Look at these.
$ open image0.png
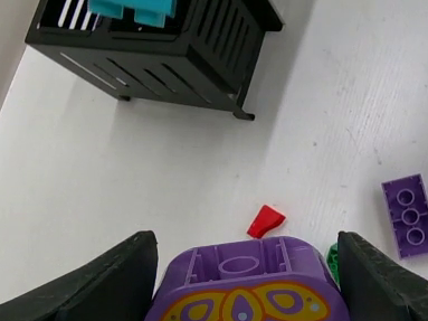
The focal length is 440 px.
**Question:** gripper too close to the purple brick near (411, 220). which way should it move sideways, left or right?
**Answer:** left

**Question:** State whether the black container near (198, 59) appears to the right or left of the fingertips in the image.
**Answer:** left

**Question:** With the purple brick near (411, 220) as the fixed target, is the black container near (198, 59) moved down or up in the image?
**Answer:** down

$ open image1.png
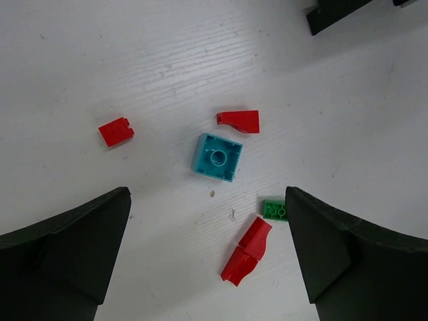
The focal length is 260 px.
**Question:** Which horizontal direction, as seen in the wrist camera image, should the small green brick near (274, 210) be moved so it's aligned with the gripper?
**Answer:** left

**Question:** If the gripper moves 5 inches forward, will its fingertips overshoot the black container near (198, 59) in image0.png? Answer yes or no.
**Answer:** no

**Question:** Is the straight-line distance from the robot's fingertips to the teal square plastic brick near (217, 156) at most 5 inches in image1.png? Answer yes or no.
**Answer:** yes

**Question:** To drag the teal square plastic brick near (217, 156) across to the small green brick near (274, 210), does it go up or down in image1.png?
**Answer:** down

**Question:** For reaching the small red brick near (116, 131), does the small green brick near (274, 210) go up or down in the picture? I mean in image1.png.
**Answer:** up

